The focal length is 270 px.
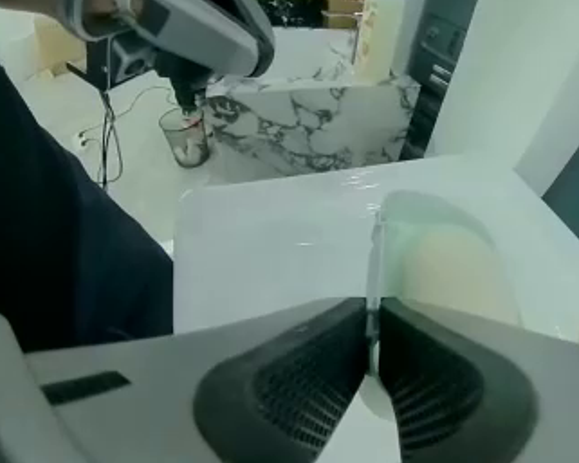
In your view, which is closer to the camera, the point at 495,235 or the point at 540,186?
the point at 495,235

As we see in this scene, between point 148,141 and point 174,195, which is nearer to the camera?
point 174,195

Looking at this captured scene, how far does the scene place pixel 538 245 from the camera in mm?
259

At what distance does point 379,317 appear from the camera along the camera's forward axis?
0.111 metres

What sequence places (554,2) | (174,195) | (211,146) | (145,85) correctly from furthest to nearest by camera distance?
1. (145,85)
2. (211,146)
3. (174,195)
4. (554,2)

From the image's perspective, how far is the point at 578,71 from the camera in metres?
0.177

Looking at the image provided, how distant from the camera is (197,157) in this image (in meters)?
1.473

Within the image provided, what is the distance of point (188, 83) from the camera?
18.5cm

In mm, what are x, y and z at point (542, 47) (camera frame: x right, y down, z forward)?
(323, -235, 200)

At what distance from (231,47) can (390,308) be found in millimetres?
146

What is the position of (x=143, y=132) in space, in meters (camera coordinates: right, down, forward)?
(-0.972, -0.581, 1.704)

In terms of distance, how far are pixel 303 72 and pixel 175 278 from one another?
31.79 inches

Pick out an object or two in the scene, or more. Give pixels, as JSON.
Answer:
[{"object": "soap dish", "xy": [444, 258]}]

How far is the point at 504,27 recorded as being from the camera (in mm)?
243

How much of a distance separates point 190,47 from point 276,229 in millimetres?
207

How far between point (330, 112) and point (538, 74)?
0.392 metres

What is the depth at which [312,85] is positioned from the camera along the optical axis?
474mm

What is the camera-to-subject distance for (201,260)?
11.45 inches
